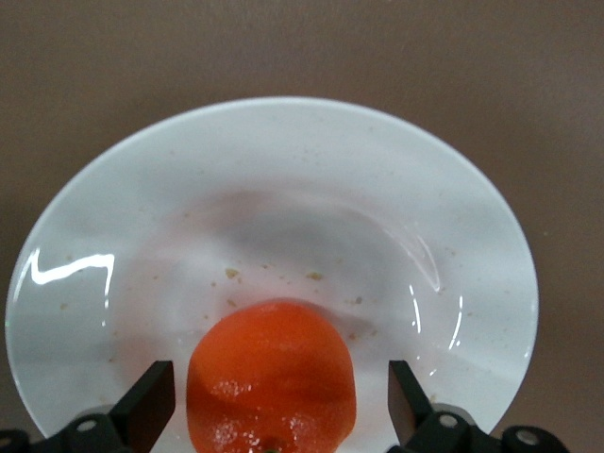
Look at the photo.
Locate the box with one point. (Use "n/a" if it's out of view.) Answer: n/a
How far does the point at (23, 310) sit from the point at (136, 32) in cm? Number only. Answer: 11.8
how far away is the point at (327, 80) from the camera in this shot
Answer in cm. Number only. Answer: 14.8
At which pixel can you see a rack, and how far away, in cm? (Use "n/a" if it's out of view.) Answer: n/a
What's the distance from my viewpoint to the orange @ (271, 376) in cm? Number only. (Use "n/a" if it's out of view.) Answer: 13.1
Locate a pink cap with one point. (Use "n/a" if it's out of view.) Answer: n/a
